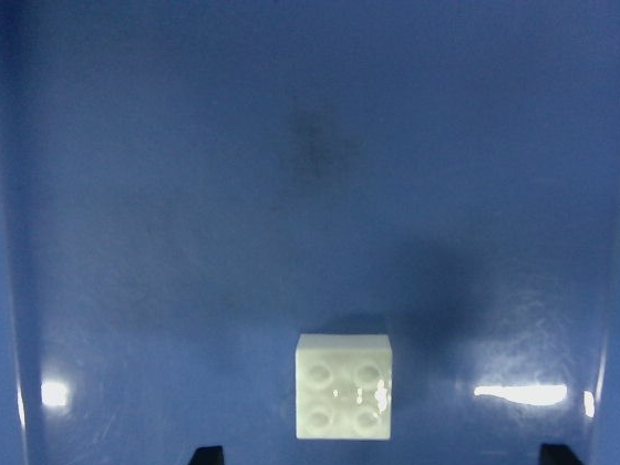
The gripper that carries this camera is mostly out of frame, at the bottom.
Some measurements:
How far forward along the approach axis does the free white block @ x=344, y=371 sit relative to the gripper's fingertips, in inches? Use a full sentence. In the pointing direction, the distance still to close between the jaws and the free white block @ x=344, y=371 is 0.7 in.
